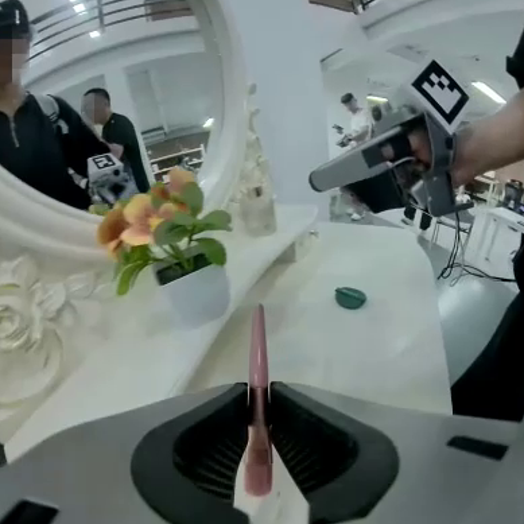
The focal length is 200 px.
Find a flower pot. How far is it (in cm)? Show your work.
Pixel: (197, 298)
Opposite edges: (164, 298), (228, 285)
Span in pixels = √((228 − 164)² + (298 − 285)²) = 65 px
Physical span ≈ 6.3 cm
Depth = focal length × physical span / span in pixels = 200 × 6.3 / 65 = 19.4 cm
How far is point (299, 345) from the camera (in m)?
0.289
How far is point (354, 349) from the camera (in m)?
0.266
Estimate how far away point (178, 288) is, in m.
0.177
